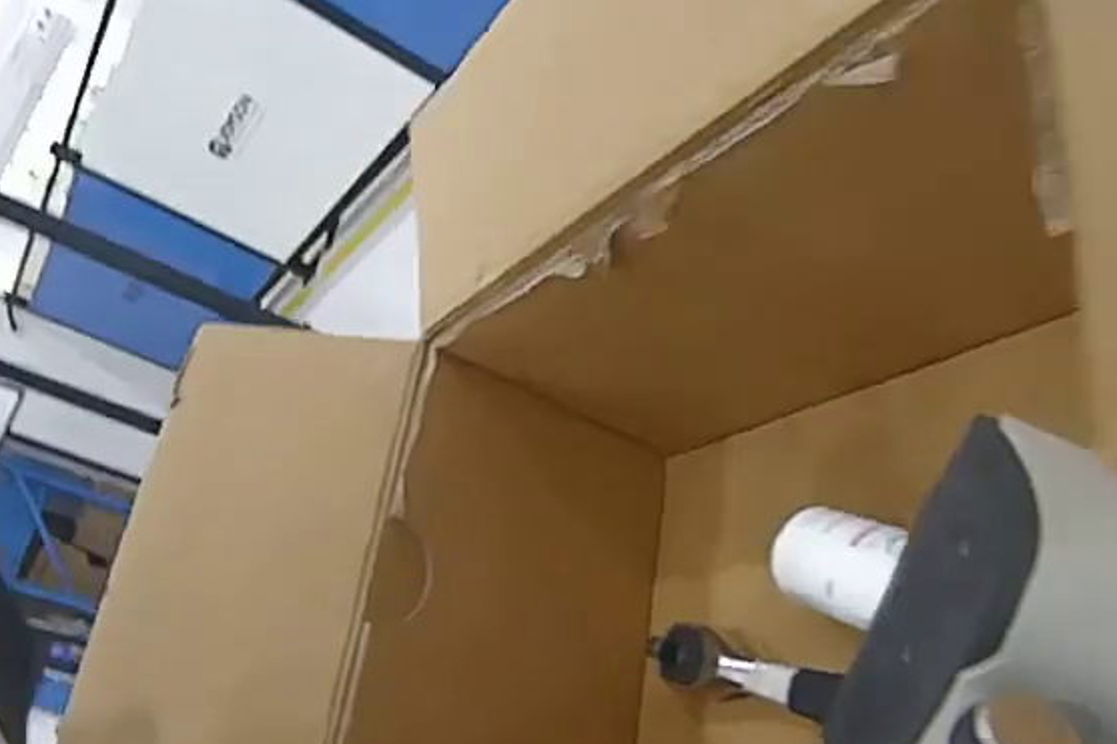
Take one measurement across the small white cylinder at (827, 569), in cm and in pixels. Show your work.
Real span ≈ 3.6 cm
Edges: (812, 606), (852, 514)
Span in pixels = √((852 − 812)² + (606 − 514)²) = 100 px
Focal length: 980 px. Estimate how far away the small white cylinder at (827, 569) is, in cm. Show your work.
Depth = focal length × real span / span in pixels = 980 × 3.6 / 100 = 35.3 cm
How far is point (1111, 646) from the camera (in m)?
0.076
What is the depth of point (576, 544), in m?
0.463
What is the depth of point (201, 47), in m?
2.829
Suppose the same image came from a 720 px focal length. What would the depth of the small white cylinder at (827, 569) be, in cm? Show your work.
Depth = focal length × real span / span in pixels = 720 × 3.6 / 100 = 25.9 cm
